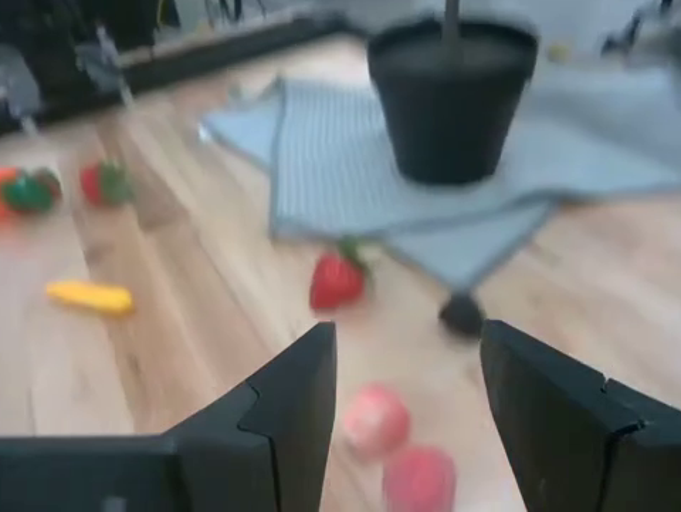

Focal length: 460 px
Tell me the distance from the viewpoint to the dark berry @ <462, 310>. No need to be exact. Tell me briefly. About 24 cm.
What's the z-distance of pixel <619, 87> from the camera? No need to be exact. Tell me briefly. Depth: 36 cm.
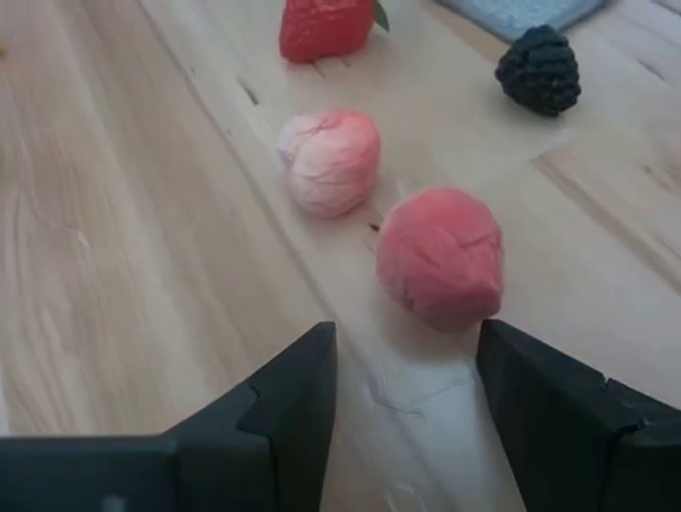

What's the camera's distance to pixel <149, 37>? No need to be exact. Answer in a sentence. It's roughly 19 cm from the lens.
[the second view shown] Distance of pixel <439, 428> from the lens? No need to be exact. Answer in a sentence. I'd say 10 cm.
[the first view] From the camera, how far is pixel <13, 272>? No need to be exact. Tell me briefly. About 35 cm.
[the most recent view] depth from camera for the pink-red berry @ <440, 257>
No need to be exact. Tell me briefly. About 10 cm from the camera.
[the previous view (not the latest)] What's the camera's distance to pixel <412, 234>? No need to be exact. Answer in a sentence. I'd say 32 cm.
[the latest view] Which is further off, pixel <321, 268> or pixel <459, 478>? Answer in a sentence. The farther one is pixel <321, 268>.
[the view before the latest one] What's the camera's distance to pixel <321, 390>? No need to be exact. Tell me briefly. 8 cm.
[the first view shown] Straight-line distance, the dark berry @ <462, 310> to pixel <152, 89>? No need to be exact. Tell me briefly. Approximately 51 cm.
